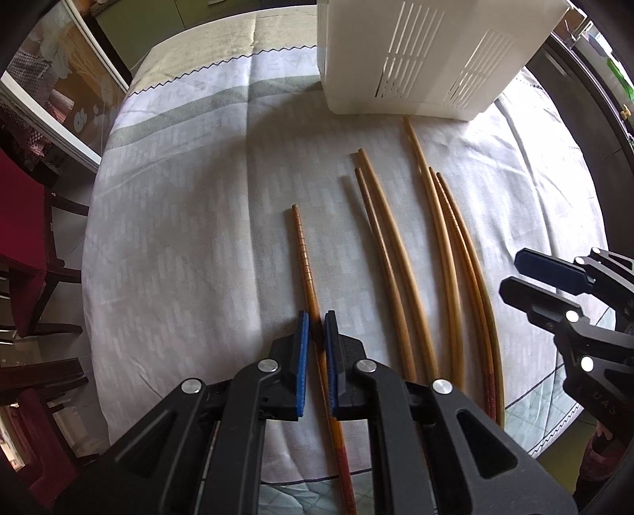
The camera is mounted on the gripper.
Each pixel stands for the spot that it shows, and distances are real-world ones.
est. distance the spot at pixel 372,237 to the spot at pixel 289,140: 8.3 cm
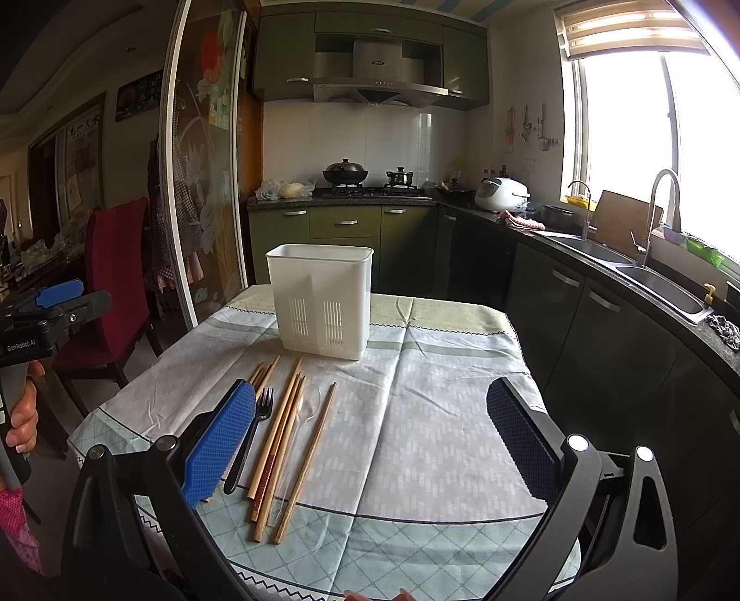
est. distance the spot at pixel 484,440 to the spot at pixel 251,117: 225.3 cm
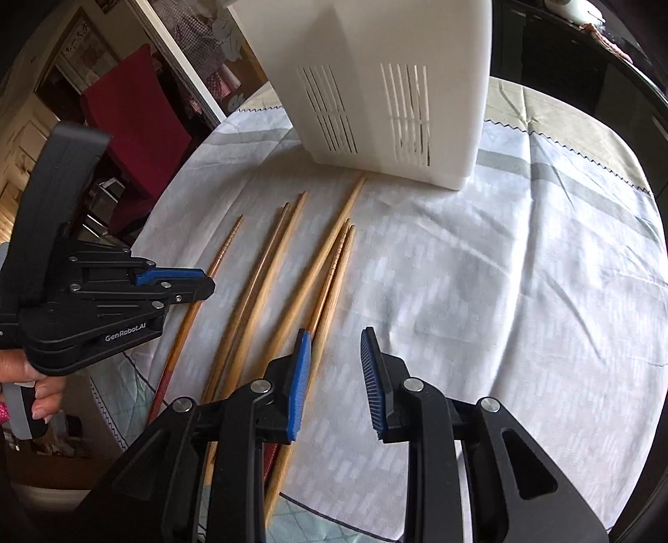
est. distance the spot at pixel 241,149 to the spot at pixel 334,103: 16.7 cm
